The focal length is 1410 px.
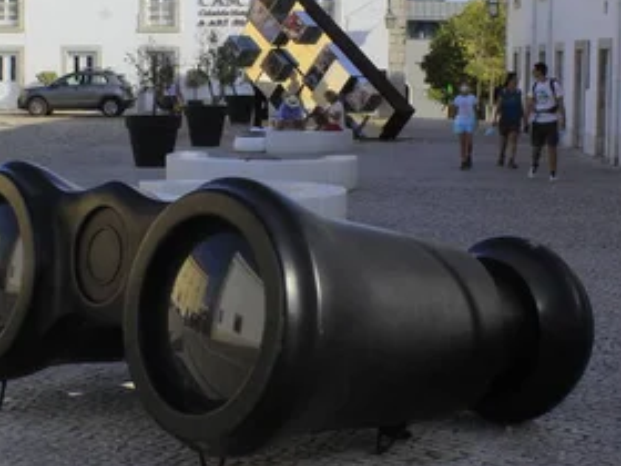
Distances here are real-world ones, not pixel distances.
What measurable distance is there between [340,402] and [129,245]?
1226 mm

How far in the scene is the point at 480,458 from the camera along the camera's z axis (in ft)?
18.2

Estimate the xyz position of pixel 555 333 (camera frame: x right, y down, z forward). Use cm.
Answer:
(96, 39, 564)

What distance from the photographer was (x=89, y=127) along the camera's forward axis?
34775 mm

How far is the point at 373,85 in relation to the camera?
2985cm

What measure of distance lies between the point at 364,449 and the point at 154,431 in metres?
0.89

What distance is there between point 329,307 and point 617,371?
9.59ft

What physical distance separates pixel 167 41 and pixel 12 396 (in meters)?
41.3

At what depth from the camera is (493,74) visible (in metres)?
45.2

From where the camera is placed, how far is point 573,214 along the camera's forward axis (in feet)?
48.5

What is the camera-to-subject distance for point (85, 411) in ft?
20.2

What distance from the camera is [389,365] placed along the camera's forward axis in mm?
4987

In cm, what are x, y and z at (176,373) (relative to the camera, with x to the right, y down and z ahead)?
(-48, 51, 506)

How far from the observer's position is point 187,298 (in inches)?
196

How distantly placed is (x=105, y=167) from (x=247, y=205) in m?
16.7

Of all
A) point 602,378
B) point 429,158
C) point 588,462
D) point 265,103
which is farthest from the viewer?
point 265,103

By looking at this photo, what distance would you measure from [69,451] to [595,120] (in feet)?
66.1

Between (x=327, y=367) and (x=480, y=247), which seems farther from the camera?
(x=480, y=247)

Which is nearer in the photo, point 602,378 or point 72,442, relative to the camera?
point 72,442

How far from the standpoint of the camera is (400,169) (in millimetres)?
21272

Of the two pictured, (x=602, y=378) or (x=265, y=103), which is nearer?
(x=602, y=378)

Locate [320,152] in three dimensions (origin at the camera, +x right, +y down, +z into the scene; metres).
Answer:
(0.16, -1.27, 22.14)

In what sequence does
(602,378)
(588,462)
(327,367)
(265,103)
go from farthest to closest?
(265,103)
(602,378)
(588,462)
(327,367)
